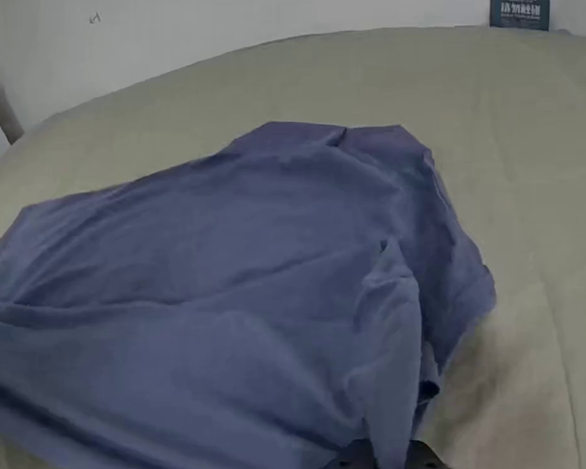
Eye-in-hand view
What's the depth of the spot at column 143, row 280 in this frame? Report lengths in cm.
27.6 centimetres

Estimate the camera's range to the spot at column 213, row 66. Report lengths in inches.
34.4 inches

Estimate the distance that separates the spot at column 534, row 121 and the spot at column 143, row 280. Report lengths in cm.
42.1 centimetres

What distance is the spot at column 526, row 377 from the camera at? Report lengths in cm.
16.1 centimetres

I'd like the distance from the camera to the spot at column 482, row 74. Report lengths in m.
0.456 metres

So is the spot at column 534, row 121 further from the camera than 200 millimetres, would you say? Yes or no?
yes

